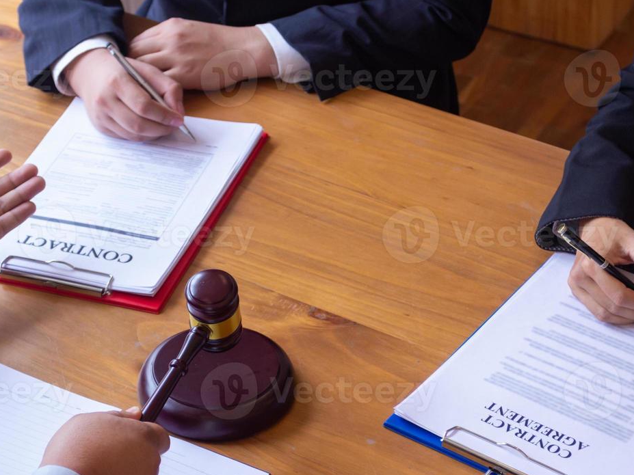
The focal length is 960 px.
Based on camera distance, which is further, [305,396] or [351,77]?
[351,77]

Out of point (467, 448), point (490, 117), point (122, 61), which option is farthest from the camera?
point (490, 117)

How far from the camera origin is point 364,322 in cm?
102

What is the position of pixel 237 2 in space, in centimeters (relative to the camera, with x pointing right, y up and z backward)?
(-13, 39, -157)

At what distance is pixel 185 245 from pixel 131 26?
52 centimetres

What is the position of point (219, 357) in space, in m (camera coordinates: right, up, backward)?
(-0.10, -0.12, -0.94)

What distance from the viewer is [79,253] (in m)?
1.09

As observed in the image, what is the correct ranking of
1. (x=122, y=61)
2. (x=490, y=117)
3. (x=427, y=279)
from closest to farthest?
(x=427, y=279) < (x=122, y=61) < (x=490, y=117)

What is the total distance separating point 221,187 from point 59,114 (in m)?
0.30

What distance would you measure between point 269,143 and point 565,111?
6.11 ft

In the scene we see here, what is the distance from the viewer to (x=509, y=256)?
3.61 ft

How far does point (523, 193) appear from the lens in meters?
1.18

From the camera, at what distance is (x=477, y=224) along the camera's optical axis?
3.73ft

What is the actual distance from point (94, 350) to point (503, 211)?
506 millimetres

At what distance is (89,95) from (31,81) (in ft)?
0.38

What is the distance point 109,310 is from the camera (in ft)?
3.40

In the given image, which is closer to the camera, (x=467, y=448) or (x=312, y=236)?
(x=467, y=448)

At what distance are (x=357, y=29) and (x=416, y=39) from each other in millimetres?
100

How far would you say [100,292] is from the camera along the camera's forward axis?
1.04 m

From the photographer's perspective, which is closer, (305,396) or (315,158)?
(305,396)

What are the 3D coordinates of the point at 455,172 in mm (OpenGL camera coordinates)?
(173, 81, -1210)

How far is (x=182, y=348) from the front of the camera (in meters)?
0.90

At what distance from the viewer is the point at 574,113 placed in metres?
2.91
